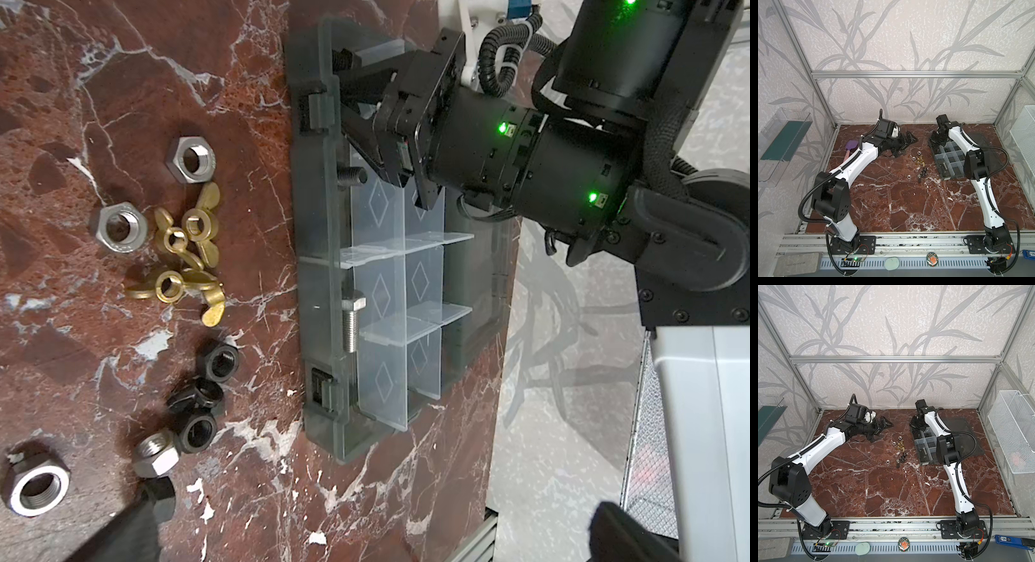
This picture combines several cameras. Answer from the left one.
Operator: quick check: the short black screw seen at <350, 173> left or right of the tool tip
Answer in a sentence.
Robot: Aligning the TCP with the short black screw seen at <350, 173> requires a shift to the left.
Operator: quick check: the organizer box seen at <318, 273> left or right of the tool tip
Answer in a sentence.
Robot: Aligning the TCP with the organizer box seen at <318, 273> requires a shift to the left.
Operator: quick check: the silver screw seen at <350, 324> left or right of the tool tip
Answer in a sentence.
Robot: Aligning the TCP with the silver screw seen at <350, 324> requires a shift to the left.
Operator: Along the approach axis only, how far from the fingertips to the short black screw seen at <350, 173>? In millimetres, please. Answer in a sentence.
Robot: The approach depth from the fingertips to the short black screw seen at <350, 173> is about 247 millimetres.
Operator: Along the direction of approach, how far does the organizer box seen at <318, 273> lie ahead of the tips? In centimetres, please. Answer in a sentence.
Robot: Depth-wise, along the approach, the organizer box seen at <318, 273> lies in front of the fingers by 23 centimetres.
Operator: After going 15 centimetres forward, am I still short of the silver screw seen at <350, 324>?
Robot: yes
